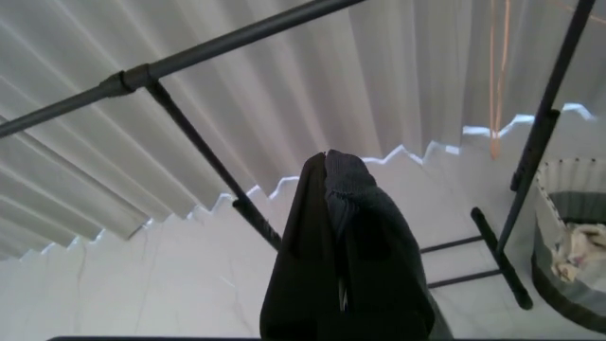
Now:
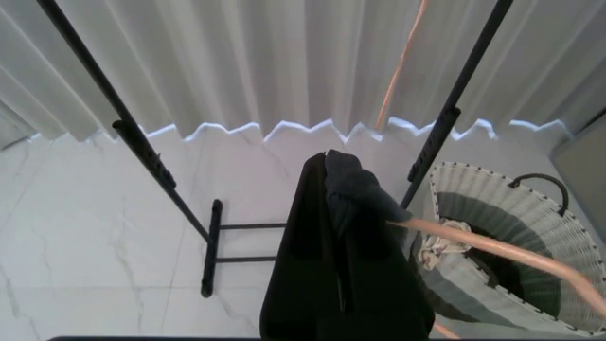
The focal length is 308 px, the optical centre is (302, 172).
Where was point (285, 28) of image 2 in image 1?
[342, 77]
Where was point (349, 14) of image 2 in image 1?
[400, 47]
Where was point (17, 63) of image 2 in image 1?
[133, 168]
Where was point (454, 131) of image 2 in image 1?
hidden
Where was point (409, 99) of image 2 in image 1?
[479, 106]
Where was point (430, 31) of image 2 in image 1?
[485, 37]
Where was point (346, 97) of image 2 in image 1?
[413, 121]
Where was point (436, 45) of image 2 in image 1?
[496, 48]
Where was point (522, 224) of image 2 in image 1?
out of view
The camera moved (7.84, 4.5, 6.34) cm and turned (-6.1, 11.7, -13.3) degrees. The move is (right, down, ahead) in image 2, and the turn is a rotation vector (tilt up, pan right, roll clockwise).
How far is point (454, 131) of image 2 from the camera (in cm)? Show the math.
Match in image 1: hidden, so can't triangulate
Depth ≈ 156.4 cm
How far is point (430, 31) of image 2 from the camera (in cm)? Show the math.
Match in image 1: (485, 37)
Lens distortion: small
With the camera's turn undone = (485, 37) rotated by (6.1, -11.7, 13.3) degrees = (442, 50)
Parallax in y = 50 - 31 = 19 px
Pixels from centre = 50 - 172 = -122 px
Depth = (focal length * move down - pixels from centre * move ahead) / parallax = (308 * 4.5 - (-122) * 6.34) / 19 = (1386 - (-773.48)) / 19 = 2159.48 / 19 = 113.7 cm
